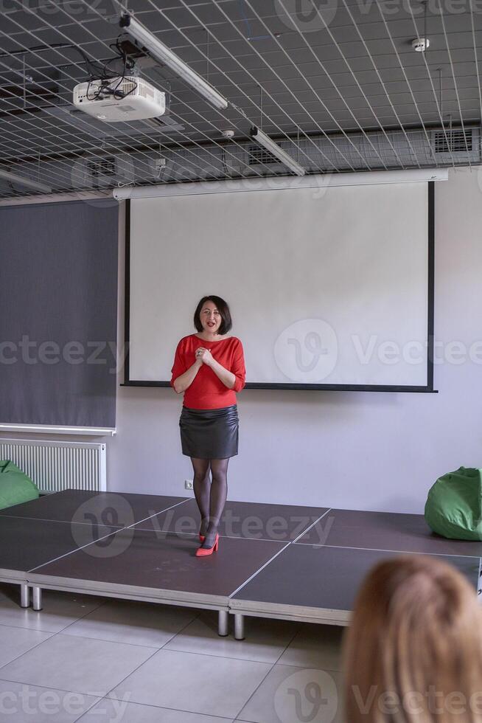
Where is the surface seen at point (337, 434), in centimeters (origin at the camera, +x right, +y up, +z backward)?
(74, -57, -543)

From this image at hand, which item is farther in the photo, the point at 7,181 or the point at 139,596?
the point at 7,181

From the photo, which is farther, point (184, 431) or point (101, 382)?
point (101, 382)

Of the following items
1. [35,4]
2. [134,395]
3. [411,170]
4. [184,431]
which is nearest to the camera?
[35,4]

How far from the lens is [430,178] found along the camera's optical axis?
5047 mm

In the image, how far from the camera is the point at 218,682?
2861 mm

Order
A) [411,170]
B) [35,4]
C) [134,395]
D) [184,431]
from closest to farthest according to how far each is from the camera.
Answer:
[35,4]
[184,431]
[411,170]
[134,395]

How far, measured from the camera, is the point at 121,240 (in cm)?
602

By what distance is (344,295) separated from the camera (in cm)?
531

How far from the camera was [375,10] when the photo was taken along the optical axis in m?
3.34

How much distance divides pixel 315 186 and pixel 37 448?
328cm

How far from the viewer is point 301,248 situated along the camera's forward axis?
5.41m

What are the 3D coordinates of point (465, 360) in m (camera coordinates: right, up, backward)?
(1.63, 0.01, -5.12)

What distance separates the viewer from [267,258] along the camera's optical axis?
551 cm

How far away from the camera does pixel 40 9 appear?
10.6 feet

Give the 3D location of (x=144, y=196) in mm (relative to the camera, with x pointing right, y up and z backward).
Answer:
(-798, 1366, -5832)

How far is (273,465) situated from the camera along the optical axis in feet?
18.4

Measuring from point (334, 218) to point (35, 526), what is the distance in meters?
3.08

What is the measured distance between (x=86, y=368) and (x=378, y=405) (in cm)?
255

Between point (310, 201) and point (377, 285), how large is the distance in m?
0.84

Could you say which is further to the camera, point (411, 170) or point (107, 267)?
point (107, 267)

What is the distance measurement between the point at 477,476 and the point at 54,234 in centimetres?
407

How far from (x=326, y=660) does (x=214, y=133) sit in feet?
12.2
